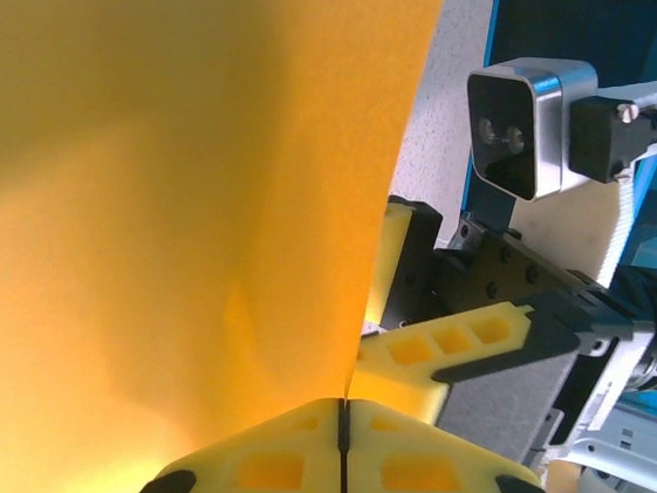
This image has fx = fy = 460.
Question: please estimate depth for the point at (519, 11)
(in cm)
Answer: 54.4 cm

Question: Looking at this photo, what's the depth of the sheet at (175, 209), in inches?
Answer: 5.1 in

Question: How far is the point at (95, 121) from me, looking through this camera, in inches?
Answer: 4.4 in

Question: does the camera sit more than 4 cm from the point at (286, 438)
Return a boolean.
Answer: True

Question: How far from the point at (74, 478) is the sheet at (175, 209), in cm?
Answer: 9.1 cm

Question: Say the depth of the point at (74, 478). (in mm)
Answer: 141 mm

